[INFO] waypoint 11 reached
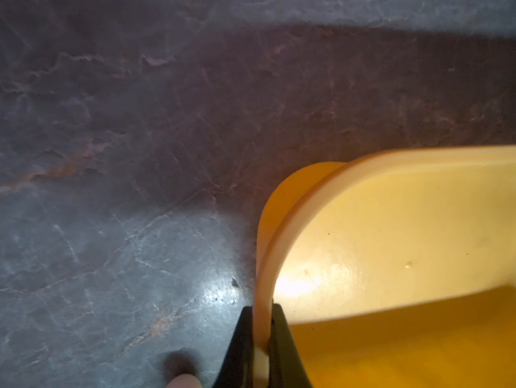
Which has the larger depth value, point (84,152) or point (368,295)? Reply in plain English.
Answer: Point (368,295) is deeper.
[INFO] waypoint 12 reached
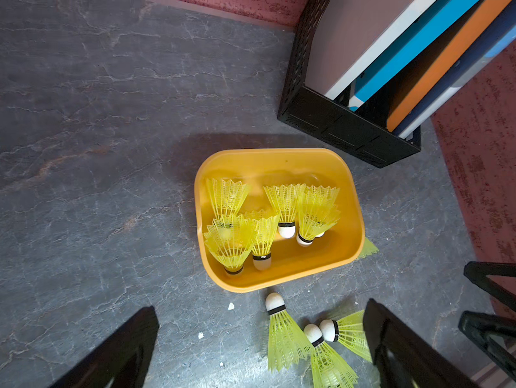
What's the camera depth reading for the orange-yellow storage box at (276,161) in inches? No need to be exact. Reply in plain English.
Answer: Approximately 13 in.
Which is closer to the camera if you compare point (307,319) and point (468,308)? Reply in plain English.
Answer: That would be point (307,319).
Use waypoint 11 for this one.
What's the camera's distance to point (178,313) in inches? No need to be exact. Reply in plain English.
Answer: About 5 in.
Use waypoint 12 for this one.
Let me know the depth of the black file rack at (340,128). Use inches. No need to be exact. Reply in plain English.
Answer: Roughly 15 in.
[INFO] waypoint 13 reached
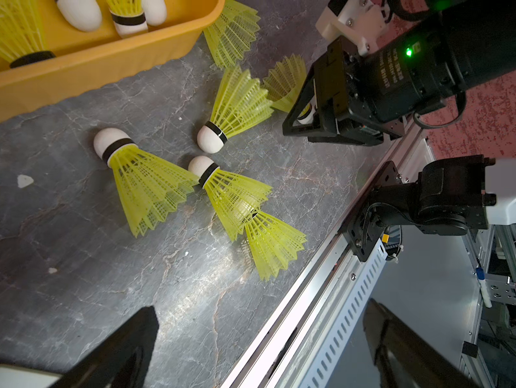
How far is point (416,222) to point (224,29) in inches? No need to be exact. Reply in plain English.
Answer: My estimate is 13 in.
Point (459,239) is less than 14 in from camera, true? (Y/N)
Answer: N.
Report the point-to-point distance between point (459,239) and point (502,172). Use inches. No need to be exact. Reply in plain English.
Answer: ~19 in
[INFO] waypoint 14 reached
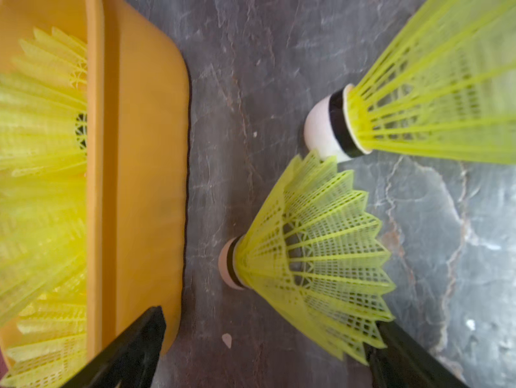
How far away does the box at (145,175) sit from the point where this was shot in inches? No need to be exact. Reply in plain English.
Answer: Maybe 5 in.
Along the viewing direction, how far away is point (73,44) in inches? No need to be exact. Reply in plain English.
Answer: Its depth is about 6 in.
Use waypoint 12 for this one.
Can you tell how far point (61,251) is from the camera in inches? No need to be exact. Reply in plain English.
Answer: Approximately 10 in.
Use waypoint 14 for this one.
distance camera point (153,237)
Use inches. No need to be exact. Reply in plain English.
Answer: It's about 5 in away.
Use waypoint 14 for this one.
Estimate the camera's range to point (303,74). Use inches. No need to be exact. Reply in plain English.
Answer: That's 4 in.
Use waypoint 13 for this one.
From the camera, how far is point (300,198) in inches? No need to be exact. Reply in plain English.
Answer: Maybe 12 in.
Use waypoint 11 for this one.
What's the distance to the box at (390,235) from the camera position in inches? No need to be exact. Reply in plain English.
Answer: Estimated at 6 in.
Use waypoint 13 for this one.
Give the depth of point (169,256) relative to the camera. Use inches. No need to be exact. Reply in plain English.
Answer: 8 in or so.
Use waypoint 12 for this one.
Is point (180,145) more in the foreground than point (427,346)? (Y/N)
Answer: N.
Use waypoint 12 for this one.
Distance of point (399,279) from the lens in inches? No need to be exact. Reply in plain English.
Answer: Maybe 16 in.
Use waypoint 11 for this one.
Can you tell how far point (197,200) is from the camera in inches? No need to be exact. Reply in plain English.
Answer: Roughly 5 in from the viewpoint.
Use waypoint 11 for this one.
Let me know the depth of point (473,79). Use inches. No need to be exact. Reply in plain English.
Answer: That's 5 in.
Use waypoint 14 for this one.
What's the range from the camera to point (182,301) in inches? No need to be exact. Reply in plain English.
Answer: Roughly 7 in from the viewpoint.
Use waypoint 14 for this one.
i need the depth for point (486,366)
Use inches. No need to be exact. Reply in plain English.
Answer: Around 3 in.
